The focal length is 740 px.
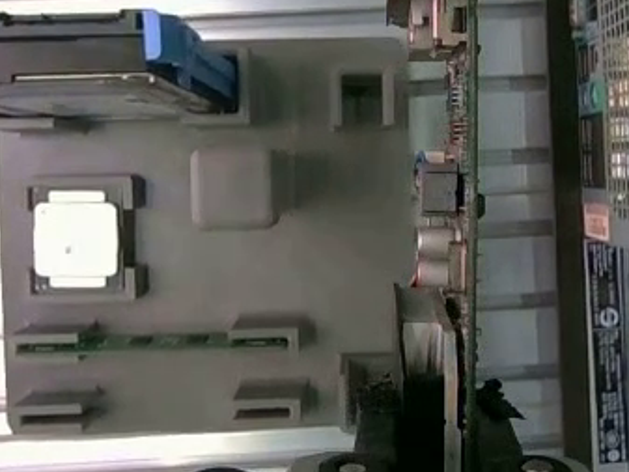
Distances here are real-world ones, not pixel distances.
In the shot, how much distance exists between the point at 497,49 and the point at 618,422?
210mm

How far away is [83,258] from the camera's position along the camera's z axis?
391mm

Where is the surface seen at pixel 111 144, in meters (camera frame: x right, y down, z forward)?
(-0.106, -0.049, 0.400)

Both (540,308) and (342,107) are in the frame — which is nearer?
(342,107)

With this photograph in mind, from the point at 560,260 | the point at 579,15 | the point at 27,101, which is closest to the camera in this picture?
the point at 27,101

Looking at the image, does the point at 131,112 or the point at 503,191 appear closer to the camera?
the point at 131,112

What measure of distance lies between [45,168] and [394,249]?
0.190m

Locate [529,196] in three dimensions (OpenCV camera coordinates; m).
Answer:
(0.117, -0.021, 0.391)

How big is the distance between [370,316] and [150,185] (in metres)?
0.136

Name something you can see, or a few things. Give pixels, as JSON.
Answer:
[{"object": "gpu", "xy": [448, 219]}]

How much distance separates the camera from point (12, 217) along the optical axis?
406 millimetres

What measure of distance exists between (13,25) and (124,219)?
0.517 feet

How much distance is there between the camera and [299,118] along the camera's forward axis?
39.3 centimetres

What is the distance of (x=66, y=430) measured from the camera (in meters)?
0.393

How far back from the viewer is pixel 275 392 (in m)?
0.393

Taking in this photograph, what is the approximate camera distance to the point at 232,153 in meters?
0.256

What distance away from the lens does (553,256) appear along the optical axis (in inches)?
15.46

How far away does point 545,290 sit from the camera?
1.295 ft
